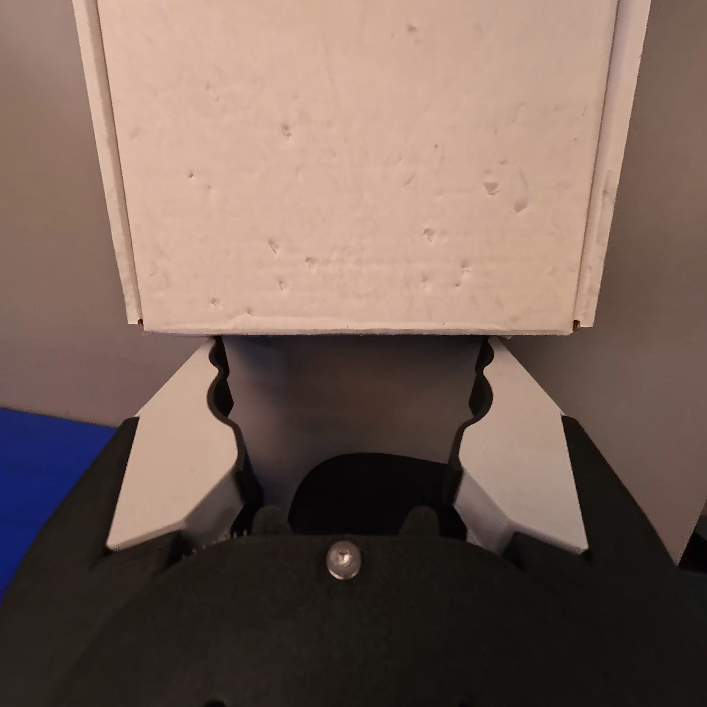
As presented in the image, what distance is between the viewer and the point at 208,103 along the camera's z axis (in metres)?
0.089

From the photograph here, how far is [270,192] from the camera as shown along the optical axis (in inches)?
3.67

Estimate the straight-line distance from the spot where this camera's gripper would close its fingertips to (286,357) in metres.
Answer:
0.040

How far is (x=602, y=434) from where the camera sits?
0.151 meters

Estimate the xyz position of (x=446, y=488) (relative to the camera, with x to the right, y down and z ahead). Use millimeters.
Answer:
(25, 36, 79)

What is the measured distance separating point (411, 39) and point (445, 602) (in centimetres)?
13.1

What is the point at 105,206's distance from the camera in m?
0.152

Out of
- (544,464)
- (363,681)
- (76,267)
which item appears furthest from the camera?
(76,267)

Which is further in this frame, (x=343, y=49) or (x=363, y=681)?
(x=343, y=49)

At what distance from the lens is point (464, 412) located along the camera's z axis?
0.155 m

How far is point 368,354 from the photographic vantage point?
154 millimetres

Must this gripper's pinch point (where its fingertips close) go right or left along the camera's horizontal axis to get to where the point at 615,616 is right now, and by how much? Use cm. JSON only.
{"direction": "right", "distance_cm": 4.2}

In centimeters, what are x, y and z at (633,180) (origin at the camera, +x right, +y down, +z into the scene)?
(12.2, -7.5, 12.9)

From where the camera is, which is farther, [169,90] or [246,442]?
[246,442]

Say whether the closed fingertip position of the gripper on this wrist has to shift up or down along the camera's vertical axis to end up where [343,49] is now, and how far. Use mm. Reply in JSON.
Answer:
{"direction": "up", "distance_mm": 72}

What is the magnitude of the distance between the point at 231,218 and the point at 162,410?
6.3cm

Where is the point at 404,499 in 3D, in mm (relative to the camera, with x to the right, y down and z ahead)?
(26, 74, 150)

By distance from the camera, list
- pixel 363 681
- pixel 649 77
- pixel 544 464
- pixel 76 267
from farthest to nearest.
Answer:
pixel 76 267 → pixel 649 77 → pixel 544 464 → pixel 363 681

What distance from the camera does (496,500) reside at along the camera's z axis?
6.2cm

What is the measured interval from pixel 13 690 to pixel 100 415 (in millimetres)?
170

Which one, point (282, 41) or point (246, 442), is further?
point (246, 442)

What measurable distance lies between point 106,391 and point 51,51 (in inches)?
6.61

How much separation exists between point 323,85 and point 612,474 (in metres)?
0.127

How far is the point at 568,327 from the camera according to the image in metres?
0.094

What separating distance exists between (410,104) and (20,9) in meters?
0.199

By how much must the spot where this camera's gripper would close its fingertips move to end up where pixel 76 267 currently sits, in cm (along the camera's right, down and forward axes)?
(-14.8, -3.2, 0.7)

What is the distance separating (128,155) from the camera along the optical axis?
9.4 centimetres
